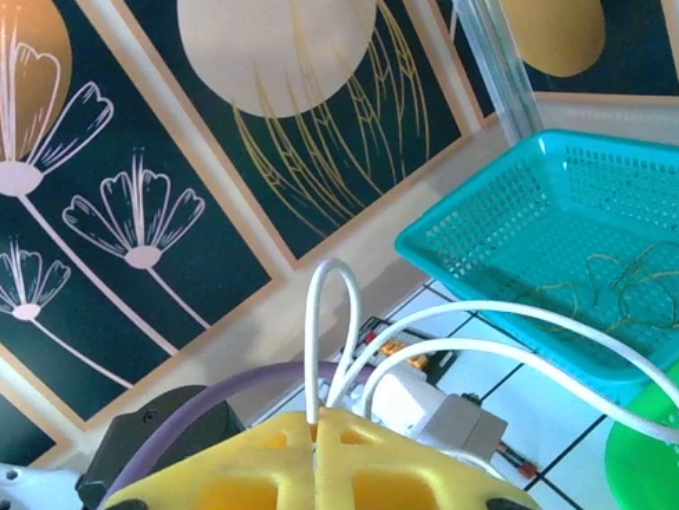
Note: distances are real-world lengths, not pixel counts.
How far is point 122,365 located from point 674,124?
72.5 centimetres

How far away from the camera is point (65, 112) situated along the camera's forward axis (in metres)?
0.579

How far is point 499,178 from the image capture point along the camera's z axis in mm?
711

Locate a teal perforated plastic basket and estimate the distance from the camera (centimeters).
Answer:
(509, 219), 73.3 centimeters

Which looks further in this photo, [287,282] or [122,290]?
[287,282]

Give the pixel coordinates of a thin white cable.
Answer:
(312,331)

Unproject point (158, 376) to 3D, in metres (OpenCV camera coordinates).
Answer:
(-0.242, 0.162, 0.718)

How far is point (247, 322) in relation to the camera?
75.2 cm

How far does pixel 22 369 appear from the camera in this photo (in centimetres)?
63.8

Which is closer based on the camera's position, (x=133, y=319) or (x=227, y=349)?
(x=133, y=319)

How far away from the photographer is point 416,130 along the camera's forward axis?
0.783 m

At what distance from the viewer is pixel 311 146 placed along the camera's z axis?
72.1 centimetres

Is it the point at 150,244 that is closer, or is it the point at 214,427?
the point at 214,427

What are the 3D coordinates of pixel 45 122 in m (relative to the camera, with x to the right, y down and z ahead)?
(-0.323, -0.145, 0.573)

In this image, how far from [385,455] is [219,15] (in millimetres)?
644

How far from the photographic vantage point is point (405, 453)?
7.5 centimetres

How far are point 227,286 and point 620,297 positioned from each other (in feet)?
1.511

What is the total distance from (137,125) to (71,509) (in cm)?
45.6

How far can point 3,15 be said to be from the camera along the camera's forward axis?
0.527m
